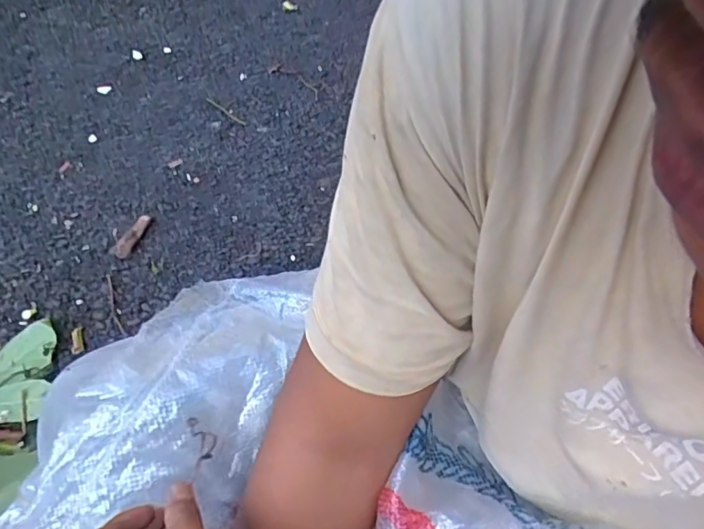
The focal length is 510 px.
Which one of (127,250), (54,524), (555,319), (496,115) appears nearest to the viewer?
(496,115)

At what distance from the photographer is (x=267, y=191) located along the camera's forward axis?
75.6cm

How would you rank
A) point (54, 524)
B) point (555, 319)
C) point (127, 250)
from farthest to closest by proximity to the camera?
point (127, 250)
point (54, 524)
point (555, 319)

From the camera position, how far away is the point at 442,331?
0.286 m

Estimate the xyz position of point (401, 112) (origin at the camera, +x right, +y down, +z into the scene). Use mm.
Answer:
(21, -66, 220)

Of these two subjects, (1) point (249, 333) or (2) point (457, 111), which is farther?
(1) point (249, 333)

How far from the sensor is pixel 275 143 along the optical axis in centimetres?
79.7

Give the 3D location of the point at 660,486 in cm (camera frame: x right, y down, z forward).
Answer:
(15.8, 11.3, 25.8)

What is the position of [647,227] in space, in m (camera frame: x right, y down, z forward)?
(0.116, -0.014, 0.198)

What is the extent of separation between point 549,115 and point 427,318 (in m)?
0.124

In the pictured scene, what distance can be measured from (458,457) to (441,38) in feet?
1.019

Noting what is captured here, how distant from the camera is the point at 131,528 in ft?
1.083

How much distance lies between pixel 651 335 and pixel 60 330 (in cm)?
66.8

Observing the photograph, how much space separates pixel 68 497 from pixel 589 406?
1.180 feet

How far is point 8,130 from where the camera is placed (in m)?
0.805

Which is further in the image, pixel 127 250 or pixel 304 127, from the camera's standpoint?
pixel 304 127

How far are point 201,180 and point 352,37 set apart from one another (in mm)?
394

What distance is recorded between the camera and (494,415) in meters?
0.337

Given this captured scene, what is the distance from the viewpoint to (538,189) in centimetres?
20.9

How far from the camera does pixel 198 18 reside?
927 millimetres

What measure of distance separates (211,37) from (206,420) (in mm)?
748

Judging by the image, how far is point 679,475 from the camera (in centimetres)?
24.8

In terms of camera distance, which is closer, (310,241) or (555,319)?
(555,319)
